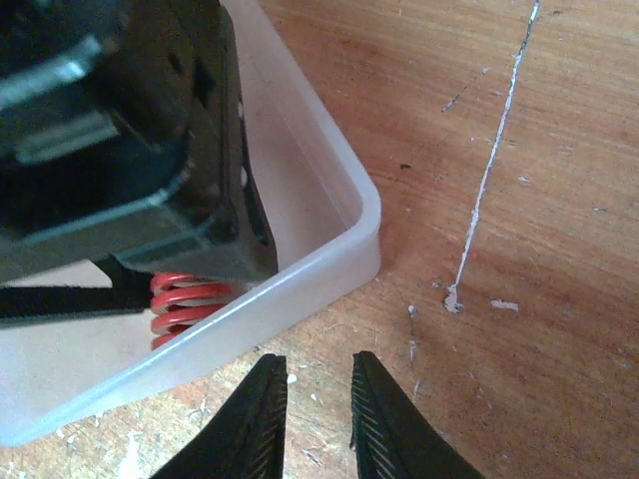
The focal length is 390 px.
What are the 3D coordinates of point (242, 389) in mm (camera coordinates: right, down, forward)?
(-14, 28, 72)

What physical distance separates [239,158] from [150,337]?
124mm

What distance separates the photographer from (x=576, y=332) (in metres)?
0.139

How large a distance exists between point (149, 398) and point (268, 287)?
0.091 meters

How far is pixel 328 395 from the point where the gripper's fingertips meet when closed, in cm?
5.9

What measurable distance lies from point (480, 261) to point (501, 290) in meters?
0.013

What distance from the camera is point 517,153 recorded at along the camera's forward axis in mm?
165

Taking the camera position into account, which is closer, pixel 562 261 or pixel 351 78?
pixel 562 261

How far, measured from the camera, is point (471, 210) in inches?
6.32

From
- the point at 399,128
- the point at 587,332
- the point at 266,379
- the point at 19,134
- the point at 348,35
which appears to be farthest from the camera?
the point at 348,35

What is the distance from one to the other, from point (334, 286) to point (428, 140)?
83 millimetres

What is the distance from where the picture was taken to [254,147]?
0.189 metres

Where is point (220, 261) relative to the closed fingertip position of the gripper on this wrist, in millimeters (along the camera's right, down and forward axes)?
(-20, -28, -17)

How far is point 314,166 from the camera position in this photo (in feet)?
0.585

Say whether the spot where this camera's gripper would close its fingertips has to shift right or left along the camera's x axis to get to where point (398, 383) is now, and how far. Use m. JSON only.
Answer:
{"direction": "right", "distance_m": 0.030}

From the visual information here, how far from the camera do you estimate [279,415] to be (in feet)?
0.291

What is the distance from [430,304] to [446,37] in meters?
0.132

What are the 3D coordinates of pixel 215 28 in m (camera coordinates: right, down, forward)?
(-0.020, -0.041, 0.076)

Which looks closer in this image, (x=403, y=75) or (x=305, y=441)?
(x=305, y=441)

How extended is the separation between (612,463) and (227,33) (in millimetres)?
171

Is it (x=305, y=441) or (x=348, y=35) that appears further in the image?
(x=348, y=35)

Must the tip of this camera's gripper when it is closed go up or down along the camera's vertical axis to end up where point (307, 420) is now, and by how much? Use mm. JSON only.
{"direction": "down", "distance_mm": 36}

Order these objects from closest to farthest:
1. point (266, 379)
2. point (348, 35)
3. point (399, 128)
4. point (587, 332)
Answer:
point (266, 379) → point (587, 332) → point (399, 128) → point (348, 35)

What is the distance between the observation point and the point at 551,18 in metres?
0.183

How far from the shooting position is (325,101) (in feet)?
0.624

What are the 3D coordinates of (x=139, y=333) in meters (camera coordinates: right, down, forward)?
(-0.077, 0.042, 0.168)

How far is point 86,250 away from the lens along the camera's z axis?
60 mm
